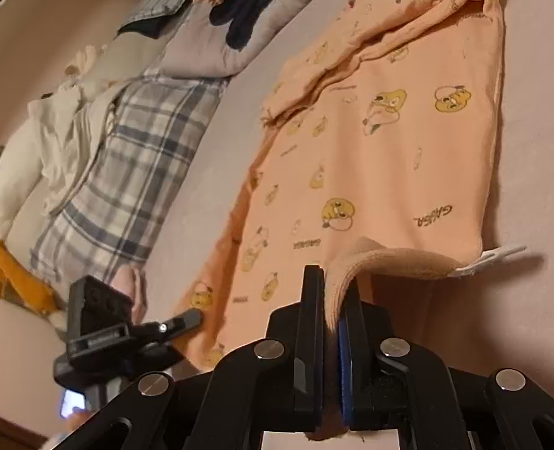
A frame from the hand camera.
Relative to the camera, the spot at pixel (49,21) sits at a depth of 1.33 metres.
Relative to the camera, the spot at pixel (317,193) sits at a depth of 0.29 metres.
Relative to the camera, the spot at pixel (483,78) sits at a depth of 0.18 metres.
Relative to the camera, the spot at pixel (247,358) sits at a depth of 0.08 metres.
Relative to the camera, the spot at pixel (408,34) sits at a depth of 0.26 metres.
Relative to the camera, the spot at pixel (472,224) sits at a depth of 0.15 metres.
